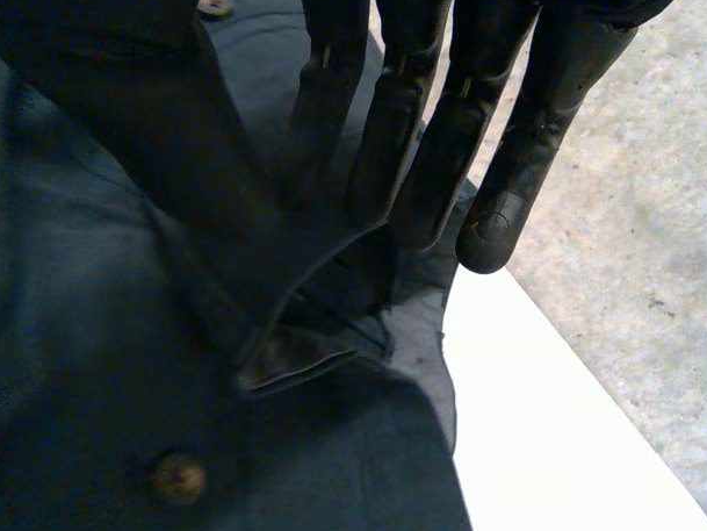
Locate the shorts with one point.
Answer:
(94, 371)

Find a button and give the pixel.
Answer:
[177,478]

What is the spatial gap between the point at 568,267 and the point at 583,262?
0.71 inches

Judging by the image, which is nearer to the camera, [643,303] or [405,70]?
[405,70]

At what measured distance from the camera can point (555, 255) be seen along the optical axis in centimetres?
56.7

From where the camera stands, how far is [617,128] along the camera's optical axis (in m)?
0.517

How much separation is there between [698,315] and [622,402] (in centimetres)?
13.0

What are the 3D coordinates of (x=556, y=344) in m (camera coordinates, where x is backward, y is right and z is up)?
(-0.536, 0.236, -0.092)

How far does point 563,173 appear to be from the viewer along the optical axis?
551mm

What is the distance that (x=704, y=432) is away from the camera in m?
0.511

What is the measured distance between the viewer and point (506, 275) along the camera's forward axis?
565 millimetres

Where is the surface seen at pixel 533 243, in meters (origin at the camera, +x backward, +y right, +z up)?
(-0.578, 0.226, 0.028)

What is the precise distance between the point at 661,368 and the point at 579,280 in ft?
0.425

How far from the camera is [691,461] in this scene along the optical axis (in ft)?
1.707

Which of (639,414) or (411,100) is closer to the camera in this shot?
(411,100)

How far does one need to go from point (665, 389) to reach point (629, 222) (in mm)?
195

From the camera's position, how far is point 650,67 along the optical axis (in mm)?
494

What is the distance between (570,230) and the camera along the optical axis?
555 millimetres
